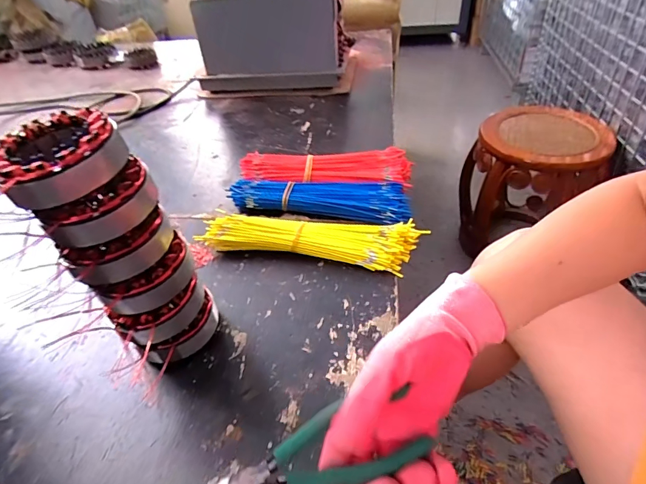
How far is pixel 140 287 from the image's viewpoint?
0.336m

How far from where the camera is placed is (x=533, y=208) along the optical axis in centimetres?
133.8

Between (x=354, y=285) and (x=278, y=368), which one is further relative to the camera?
(x=354, y=285)

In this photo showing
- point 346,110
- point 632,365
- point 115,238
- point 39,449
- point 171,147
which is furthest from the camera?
point 346,110

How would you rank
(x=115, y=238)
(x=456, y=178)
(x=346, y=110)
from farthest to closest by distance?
(x=456, y=178)
(x=346, y=110)
(x=115, y=238)

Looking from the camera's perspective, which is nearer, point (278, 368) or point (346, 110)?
point (278, 368)

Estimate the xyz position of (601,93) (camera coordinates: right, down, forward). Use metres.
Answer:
(0.728, -0.387, 1.051)

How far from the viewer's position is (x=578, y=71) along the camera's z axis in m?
1.163

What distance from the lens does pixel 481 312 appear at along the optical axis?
0.292 metres

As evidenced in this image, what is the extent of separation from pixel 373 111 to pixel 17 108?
0.838 m

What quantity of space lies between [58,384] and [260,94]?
2.276 ft

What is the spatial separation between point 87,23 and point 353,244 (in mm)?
2063

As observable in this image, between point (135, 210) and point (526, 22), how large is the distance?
1.920m

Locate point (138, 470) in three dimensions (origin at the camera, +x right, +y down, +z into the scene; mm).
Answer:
(-153, 190, 335)

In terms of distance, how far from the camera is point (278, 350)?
1.331 feet

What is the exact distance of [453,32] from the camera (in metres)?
2.474

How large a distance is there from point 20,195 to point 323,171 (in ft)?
1.284

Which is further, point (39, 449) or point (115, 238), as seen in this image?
point (39, 449)

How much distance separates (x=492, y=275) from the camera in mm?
302

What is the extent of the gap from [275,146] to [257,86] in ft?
0.819

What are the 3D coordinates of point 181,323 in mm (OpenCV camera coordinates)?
(-134, 77, 382)

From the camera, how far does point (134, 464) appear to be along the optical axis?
338 millimetres

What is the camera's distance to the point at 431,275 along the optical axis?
1187 millimetres
